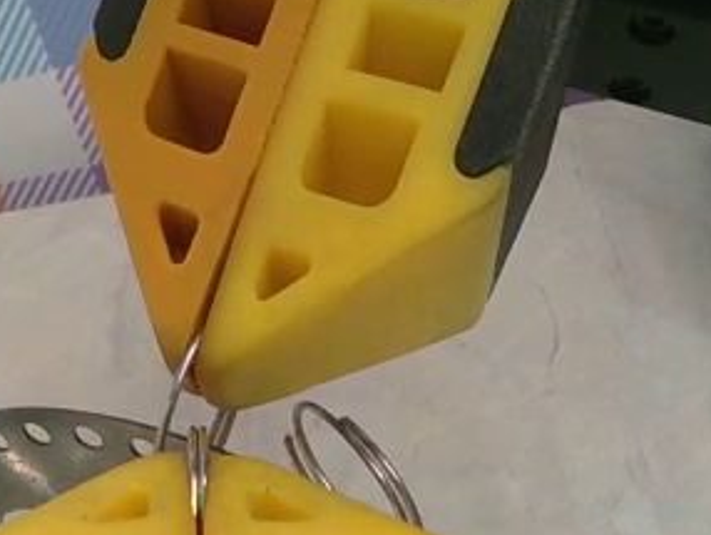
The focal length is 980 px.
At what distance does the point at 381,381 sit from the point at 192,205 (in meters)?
0.383

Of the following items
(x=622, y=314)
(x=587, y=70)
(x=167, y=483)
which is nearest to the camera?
(x=167, y=483)

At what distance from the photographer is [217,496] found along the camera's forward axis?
0.272ft

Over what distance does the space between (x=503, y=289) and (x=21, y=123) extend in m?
0.445

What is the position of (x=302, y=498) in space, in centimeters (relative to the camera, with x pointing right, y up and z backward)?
(-0.5, -1.9, -8.4)

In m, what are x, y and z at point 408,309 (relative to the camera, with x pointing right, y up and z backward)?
(0.006, -0.004, -0.111)

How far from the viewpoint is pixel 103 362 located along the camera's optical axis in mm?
537

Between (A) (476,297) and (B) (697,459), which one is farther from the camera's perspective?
(B) (697,459)

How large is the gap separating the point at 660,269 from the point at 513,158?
0.425m

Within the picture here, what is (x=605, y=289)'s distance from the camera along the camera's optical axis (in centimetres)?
50.2

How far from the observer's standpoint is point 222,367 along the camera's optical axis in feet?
0.334

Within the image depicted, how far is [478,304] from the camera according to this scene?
0.121 metres

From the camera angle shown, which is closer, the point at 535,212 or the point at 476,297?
the point at 476,297

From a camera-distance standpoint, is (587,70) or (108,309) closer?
(587,70)

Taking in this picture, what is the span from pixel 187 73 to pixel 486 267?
0.130 feet

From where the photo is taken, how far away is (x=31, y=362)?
55.1cm

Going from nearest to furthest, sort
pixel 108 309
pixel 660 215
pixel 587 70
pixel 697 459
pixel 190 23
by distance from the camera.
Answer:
pixel 190 23 < pixel 587 70 < pixel 697 459 < pixel 660 215 < pixel 108 309

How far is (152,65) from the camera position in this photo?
10.5 cm

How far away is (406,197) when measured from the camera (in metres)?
0.100

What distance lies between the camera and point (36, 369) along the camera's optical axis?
545mm

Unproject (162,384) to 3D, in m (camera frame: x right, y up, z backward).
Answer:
(-0.101, -0.061, -0.512)
